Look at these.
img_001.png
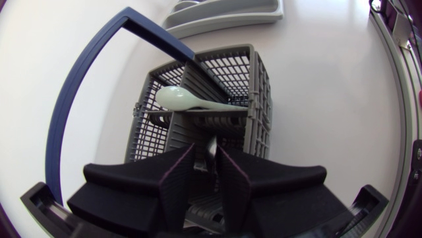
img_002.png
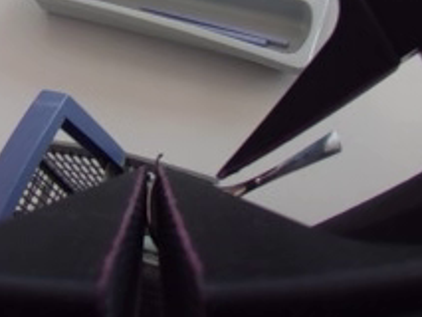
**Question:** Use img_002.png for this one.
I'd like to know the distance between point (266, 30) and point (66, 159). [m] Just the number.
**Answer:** 0.263

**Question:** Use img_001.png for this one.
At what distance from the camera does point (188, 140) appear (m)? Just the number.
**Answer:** 0.152

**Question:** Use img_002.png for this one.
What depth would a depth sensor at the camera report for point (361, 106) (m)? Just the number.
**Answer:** 0.415

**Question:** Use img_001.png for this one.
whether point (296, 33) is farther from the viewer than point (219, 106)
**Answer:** yes

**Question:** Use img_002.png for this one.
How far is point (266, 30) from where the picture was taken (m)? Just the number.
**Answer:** 0.463

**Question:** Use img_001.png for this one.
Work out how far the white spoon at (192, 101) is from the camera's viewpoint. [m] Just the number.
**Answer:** 0.147

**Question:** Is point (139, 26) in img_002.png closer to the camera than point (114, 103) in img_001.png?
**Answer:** yes

